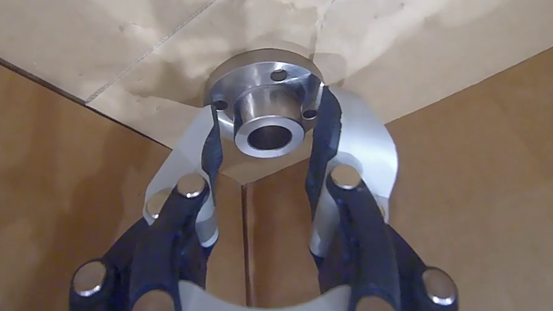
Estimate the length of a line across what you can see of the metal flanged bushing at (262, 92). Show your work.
Actual size ≈ 4.5 cm
Edges: (250, 156), (272, 49)
Size in pixels = √((272 - 250)² + (156 - 49)²) = 109 px
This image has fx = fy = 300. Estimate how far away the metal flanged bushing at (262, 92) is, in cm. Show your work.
Distance from the camera = focal length · actual size / size in pixels = 300 · 4.5 / 109 = 12.4 cm
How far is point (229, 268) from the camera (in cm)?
16.1
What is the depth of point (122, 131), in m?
0.14
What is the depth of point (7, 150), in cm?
10.2
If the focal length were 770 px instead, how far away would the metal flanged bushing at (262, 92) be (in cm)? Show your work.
Distance from the camera = focal length · actual size / size in pixels = 770 · 4.5 / 109 = 31.8 cm
